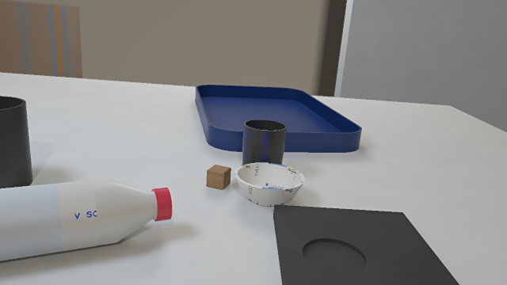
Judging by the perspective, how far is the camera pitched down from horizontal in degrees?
Roughly 17°.
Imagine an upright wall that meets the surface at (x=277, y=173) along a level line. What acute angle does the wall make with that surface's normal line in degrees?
Roughly 61°.
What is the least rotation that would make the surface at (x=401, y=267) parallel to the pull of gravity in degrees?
Roughly 90°.
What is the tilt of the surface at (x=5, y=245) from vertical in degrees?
Roughly 8°.
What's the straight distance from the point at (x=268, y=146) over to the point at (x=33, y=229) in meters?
Roughly 0.281 metres.
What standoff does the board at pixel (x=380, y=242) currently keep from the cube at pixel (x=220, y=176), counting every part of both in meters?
Roughly 0.081 metres.
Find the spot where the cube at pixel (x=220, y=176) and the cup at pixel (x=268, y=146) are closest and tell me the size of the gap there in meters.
Roughly 0.034 metres.
